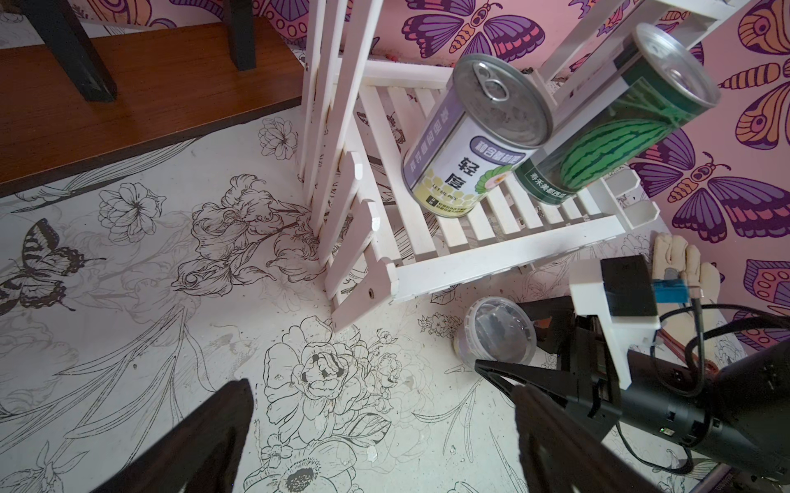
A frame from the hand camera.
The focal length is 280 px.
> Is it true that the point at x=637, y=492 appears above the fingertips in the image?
no
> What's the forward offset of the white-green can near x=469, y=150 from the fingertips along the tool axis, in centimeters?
11.5 cm
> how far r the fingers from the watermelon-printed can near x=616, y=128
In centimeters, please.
24.0 cm
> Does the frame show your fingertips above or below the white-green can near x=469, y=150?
below
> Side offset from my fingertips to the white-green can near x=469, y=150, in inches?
2.1 in right
